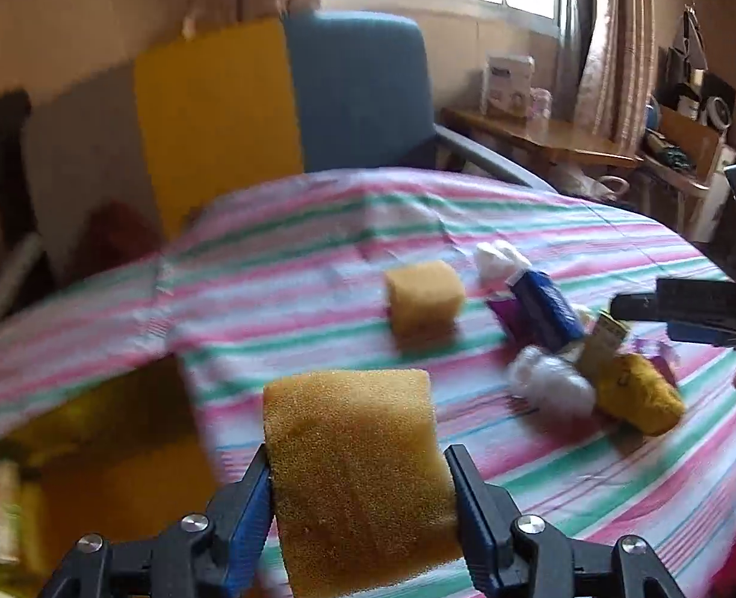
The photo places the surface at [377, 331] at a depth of 33.3 cm.
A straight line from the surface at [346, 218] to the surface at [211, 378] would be 24.7 cm long.
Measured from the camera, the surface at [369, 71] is 82.8 cm away.
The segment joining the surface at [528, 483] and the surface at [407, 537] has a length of 17.8 cm.
